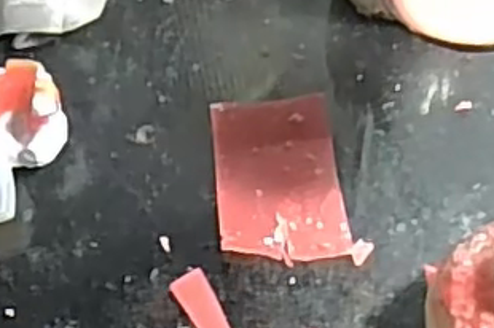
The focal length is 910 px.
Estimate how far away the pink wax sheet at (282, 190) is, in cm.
42.6
